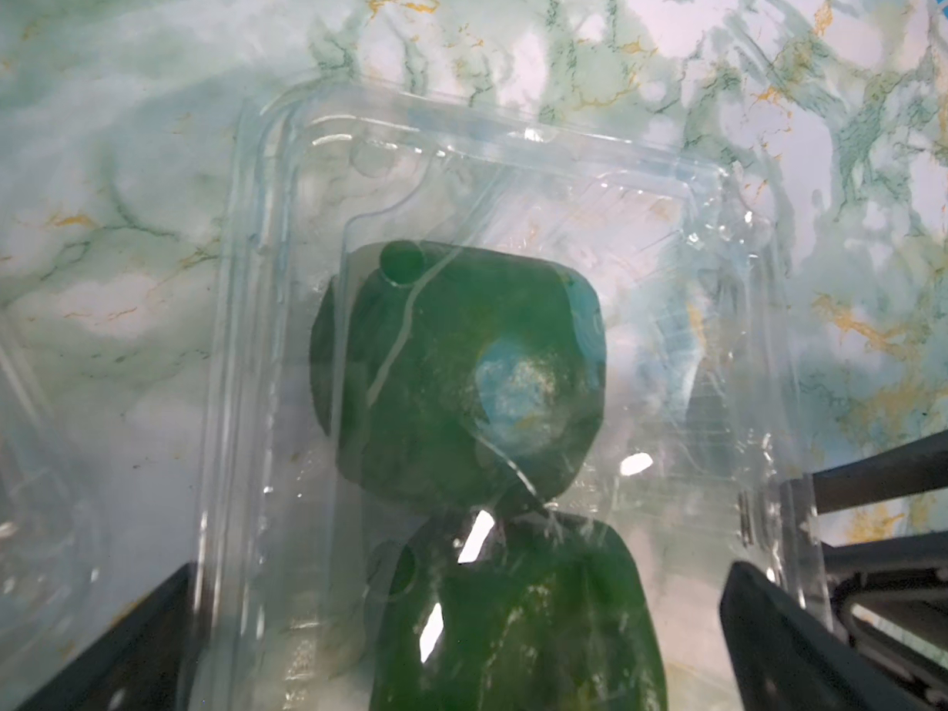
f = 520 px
distance from camera to the green fruit at (522, 695)?
1) 5.1 cm 2) 9.6 cm 3) 18.0 cm
2) 9.6 cm
In the picture from the camera on the wrist, what's the up/down difference between the green fruit at (522, 695) and the gripper's direction line?
Down 1.7 cm.
left/right distance from the fingertips to the green fruit at (522, 695)
Right 1.2 cm.
Tell me the end-effector-frame translation to the container at (399, 198).
1) left 2.0 cm, up 3.6 cm, forward 11.0 cm 2) left 2.0 cm, down 3.6 cm, forward 11.0 cm
1) left 2.0 cm, up 3.6 cm, forward 11.0 cm
